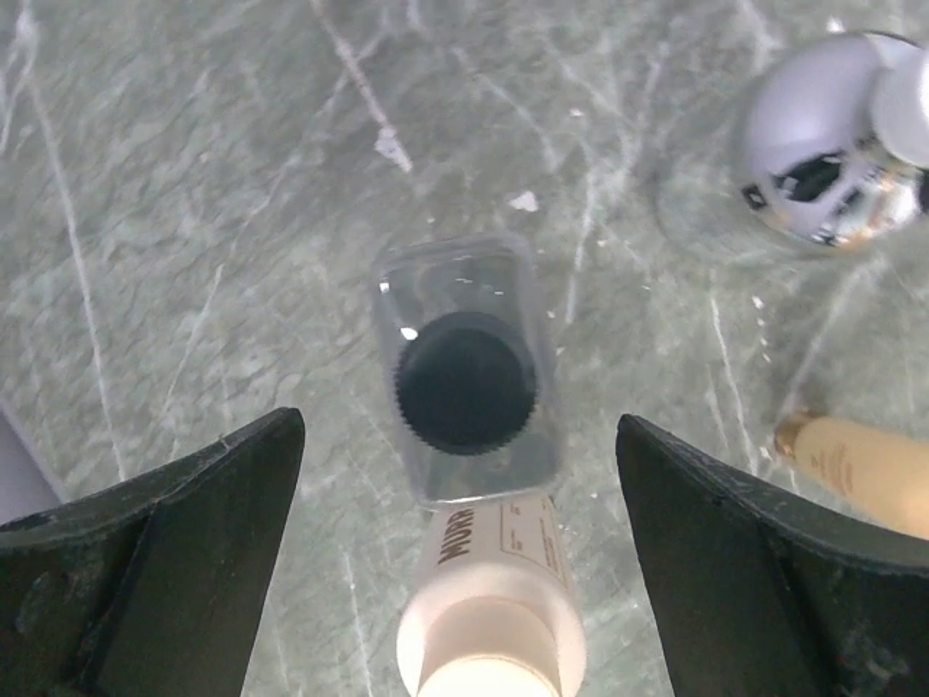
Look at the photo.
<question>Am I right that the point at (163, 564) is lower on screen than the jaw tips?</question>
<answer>Yes.</answer>
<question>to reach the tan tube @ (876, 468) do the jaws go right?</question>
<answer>Yes.</answer>
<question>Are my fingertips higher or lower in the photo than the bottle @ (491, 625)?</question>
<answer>Higher.</answer>
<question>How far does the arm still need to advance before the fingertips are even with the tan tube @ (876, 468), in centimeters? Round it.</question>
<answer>3</answer>
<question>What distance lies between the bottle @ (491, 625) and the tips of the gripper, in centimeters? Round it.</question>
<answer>8</answer>
